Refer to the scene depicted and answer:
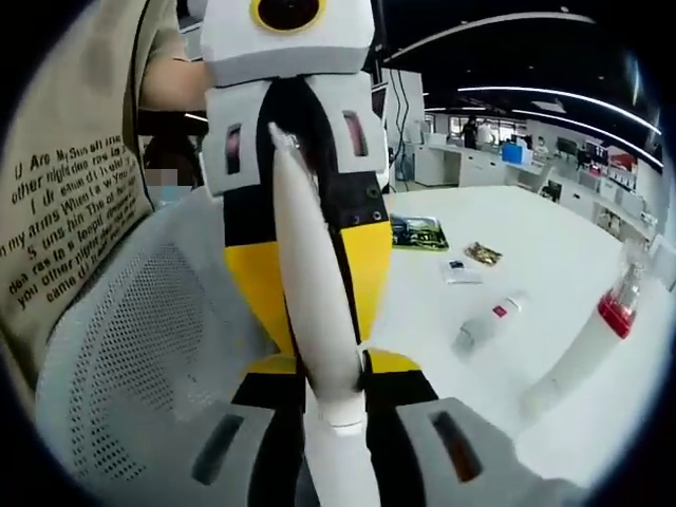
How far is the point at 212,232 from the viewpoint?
267 mm

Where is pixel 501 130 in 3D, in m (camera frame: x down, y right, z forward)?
(-3.021, 4.062, 3.683)

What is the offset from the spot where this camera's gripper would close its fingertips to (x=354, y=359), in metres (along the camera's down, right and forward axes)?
(-0.011, -0.004, -0.043)

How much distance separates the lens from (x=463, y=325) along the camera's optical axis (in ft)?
0.637

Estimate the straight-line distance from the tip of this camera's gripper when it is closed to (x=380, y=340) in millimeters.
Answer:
108

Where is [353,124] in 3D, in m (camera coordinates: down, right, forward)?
(-0.059, 0.008, 0.088)

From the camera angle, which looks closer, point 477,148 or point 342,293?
point 342,293

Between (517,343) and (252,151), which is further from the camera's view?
(517,343)

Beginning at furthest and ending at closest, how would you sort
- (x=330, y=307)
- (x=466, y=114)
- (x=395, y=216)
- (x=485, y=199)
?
(x=466, y=114) → (x=485, y=199) → (x=395, y=216) → (x=330, y=307)

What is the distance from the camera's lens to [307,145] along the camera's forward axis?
94 mm

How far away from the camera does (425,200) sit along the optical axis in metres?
0.628

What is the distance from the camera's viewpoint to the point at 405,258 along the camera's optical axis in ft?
1.177

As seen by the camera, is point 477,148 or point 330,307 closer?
point 330,307

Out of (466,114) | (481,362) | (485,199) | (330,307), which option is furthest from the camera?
(466,114)

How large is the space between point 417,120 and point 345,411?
4.903 m

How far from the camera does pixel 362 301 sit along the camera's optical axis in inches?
3.32

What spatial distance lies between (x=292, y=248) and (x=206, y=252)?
8.76 inches

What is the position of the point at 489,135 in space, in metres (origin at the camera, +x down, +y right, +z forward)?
(-2.354, 3.075, 3.185)

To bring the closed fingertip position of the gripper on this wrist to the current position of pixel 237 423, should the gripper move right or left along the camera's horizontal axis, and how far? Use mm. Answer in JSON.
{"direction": "left", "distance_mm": 41}

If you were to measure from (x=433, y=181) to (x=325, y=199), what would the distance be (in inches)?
160.02

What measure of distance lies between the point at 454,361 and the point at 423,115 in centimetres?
510.6

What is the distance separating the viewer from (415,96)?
369.8 centimetres

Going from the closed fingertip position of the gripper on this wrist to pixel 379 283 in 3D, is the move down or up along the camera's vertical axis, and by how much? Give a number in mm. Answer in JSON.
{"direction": "up", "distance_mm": 43}

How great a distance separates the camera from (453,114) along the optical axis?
4185 mm

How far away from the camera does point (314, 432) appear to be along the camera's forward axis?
137 millimetres

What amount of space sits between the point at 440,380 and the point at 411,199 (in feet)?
1.894

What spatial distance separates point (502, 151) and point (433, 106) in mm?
3244
